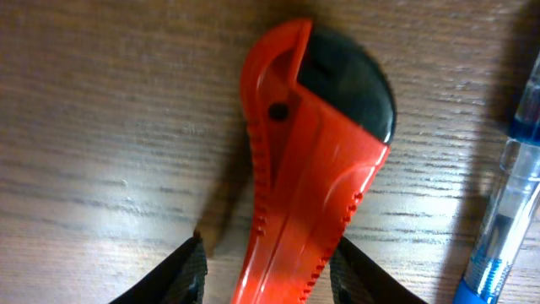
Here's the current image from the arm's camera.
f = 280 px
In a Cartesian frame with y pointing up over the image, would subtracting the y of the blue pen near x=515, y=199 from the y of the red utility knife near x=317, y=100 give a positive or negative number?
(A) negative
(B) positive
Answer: (B) positive
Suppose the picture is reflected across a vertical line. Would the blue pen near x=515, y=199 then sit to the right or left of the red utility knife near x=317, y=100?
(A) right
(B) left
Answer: (B) left
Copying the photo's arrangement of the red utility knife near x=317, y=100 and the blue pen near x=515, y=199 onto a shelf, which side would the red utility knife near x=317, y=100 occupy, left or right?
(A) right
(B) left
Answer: (B) left
